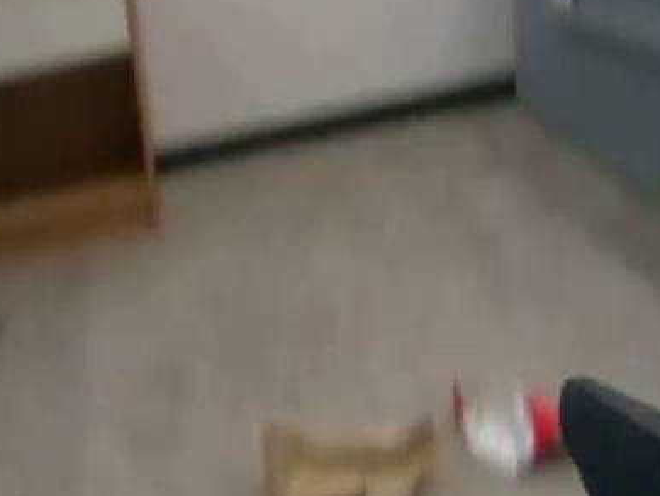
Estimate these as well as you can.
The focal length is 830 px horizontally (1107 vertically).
(1) From where this photo was taken, how far away is the red-and-white packet near [508, 425]?
a. 4.6 ft
b. 7.0 ft
c. 3.0 ft
Solution: c
(2) Which is further off, pixel [423, 2] or pixel [428, 257]?
a. pixel [423, 2]
b. pixel [428, 257]
Solution: a
(3) Need to know if pixel [27, 457] is further from the camera than pixel [611, 179].
a. Yes
b. No
Solution: b
(4) Compare pixel [465, 325] with pixel [26, 11]: which one is closer to the camera?
a. pixel [465, 325]
b. pixel [26, 11]
Solution: a
(5) What distance separates pixel [458, 262] from the camera?
a. 8.4 ft
b. 4.5 ft
Solution: b
(6) Estimate how far pixel [26, 11] lies from the red-and-white packet near [508, 425] in the physical scene.
a. 3.3 ft
b. 4.8 ft
Solution: a
(7) Length of the straight line joining pixel [423, 2] and pixel [611, 179]?
a. 16.8 ft
b. 3.9 ft
c. 1.9 ft
d. 8.1 ft
Solution: c
